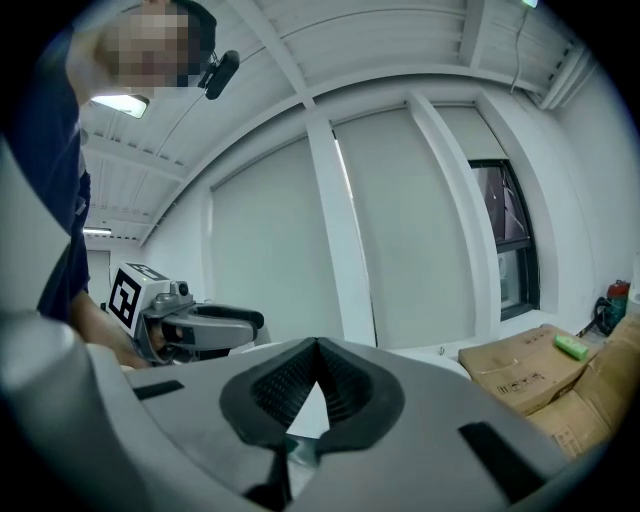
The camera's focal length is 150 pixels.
Operator: In this picture, how far from the camera is the point at (183, 257)?
Robot: around 162.5 cm
Operator: In this picture, how far from the camera is the point at (394, 174)?
Robot: around 100.8 cm
Operator: In this picture, how far from the camera is the point at (324, 270)?
Robot: around 115.1 cm
Operator: In this picture, how far from the camera is the point at (278, 226)?
Robot: around 129.4 cm
Operator: In this picture, how far from the camera is the point at (324, 225)?
Robot: around 116.1 cm
